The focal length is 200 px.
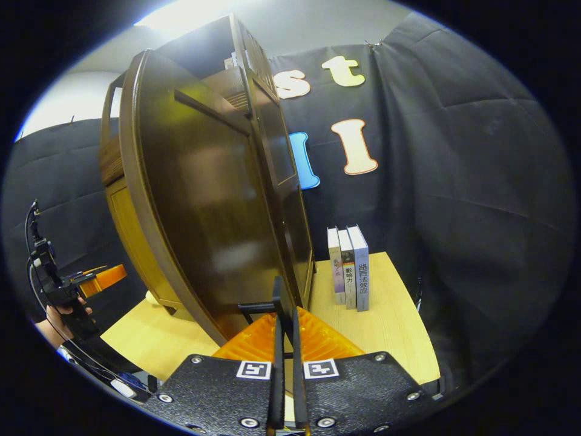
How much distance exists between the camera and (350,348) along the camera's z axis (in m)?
0.066

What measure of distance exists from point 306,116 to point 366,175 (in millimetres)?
258

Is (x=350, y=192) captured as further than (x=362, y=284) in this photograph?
Yes

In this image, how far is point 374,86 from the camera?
0.419 meters

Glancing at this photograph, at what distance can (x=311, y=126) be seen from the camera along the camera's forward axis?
19.44 inches

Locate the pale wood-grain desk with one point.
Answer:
(388,327)

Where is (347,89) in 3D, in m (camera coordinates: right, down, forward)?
(0.173, -0.440, 0.444)

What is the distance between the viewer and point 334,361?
5.3cm

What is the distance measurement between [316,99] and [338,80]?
113mm

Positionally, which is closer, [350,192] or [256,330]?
[256,330]

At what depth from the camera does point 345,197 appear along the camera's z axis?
1.763 feet

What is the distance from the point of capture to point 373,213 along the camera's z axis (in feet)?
1.762

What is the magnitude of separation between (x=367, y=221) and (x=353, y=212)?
0.173ft

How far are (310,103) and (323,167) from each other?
0.227 meters

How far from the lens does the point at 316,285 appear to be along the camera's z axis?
35.5cm

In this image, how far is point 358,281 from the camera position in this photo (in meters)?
0.235

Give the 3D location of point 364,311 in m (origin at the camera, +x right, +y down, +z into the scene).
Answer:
(0.116, 0.163, 0.253)
